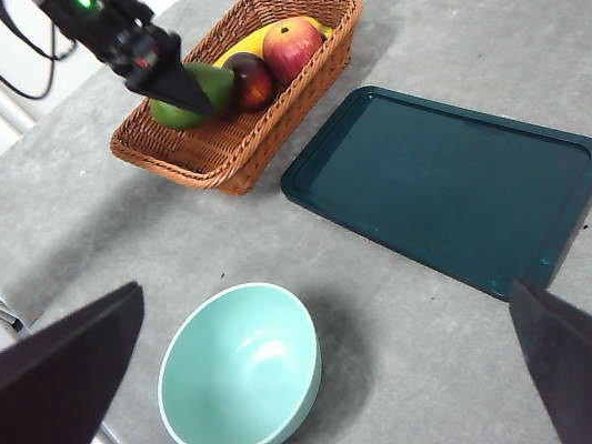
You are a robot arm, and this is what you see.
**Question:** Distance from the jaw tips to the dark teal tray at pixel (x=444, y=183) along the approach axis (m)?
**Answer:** About 0.310 m, forward only.

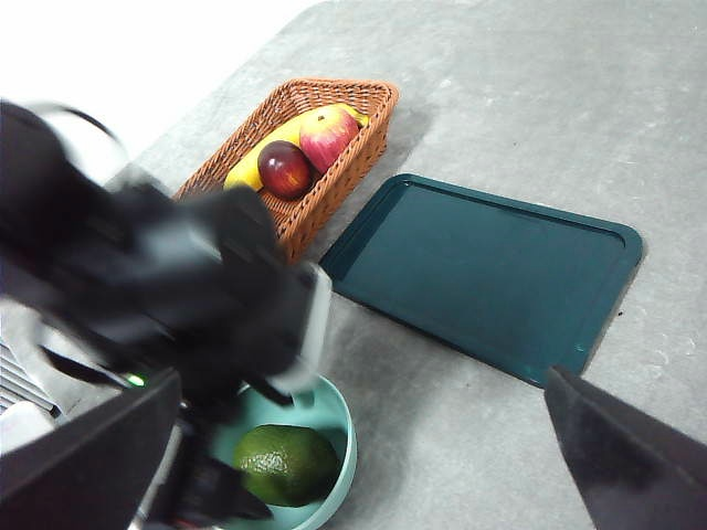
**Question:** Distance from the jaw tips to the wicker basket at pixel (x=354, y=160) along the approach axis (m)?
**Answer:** About 0.440 m, forward only.

